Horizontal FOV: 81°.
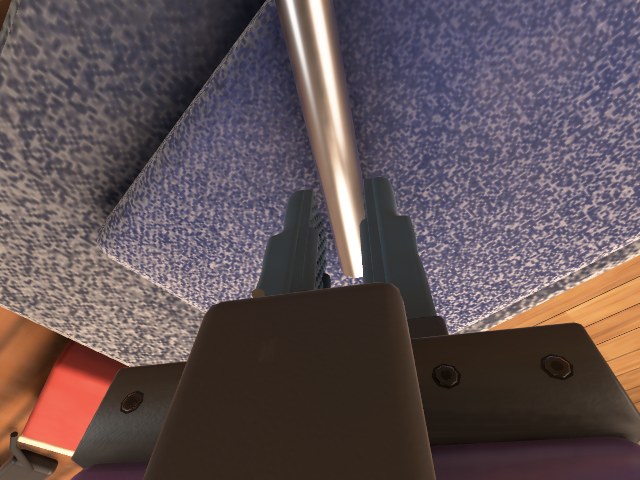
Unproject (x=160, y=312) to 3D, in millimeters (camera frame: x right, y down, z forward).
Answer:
(-125, 57, 293)

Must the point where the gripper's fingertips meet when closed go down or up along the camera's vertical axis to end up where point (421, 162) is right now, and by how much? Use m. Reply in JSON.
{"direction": "up", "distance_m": 0.025}

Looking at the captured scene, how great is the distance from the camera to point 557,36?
143 mm

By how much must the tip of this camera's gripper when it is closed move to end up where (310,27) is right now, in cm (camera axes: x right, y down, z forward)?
(-1.3, -6.1, -3.1)

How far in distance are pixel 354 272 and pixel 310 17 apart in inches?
4.59

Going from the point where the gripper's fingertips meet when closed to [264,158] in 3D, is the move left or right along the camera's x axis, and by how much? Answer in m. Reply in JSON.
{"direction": "left", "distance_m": 0.037}

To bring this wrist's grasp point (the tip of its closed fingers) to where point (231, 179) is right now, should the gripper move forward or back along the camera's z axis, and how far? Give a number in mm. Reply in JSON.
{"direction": "forward", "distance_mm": 29}

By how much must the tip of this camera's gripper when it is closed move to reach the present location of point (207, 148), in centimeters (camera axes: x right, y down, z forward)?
(-6.3, -3.2, 1.9)

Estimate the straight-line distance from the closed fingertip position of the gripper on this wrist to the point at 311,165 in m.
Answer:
0.036

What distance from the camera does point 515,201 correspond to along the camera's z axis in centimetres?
18.7

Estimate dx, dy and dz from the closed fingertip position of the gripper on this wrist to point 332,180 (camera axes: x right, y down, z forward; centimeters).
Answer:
(-0.5, -1.4, 0.5)

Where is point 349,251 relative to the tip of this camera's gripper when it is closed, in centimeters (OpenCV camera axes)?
(0.5, 1.7, 2.8)

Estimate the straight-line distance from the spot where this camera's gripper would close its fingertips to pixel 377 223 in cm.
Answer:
3.7

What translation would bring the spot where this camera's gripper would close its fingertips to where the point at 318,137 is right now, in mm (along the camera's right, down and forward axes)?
(-11, -30, -6)

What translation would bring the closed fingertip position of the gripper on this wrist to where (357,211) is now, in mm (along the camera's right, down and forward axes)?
(7, -2, 16)

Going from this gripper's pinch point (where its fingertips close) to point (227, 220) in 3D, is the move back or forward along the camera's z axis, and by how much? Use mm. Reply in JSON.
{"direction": "forward", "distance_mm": 44}

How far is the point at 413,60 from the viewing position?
0.150 meters

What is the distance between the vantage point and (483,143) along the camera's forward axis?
0.170 meters
